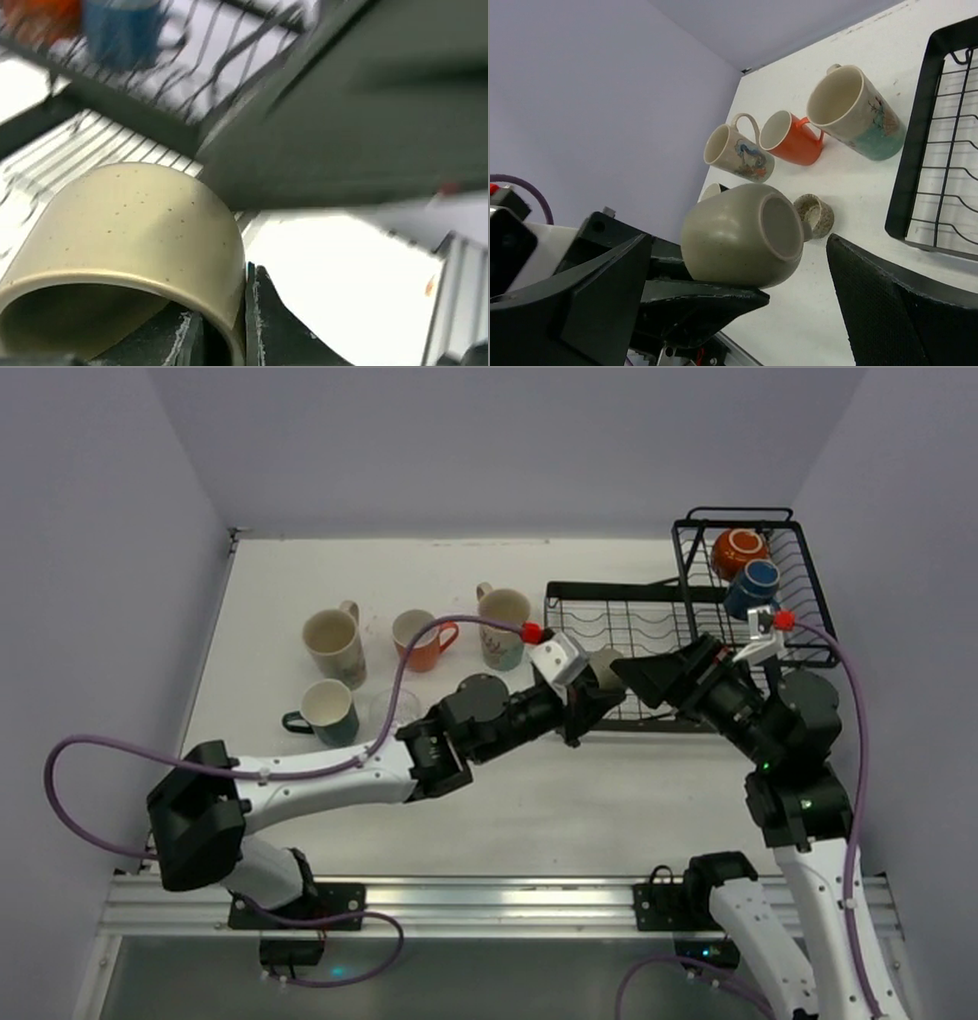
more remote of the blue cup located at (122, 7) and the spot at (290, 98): the blue cup located at (122, 7)
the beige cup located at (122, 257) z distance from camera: 0.095 meters
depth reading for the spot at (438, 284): 0.552 meters
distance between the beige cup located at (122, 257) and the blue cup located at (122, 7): 0.310 meters
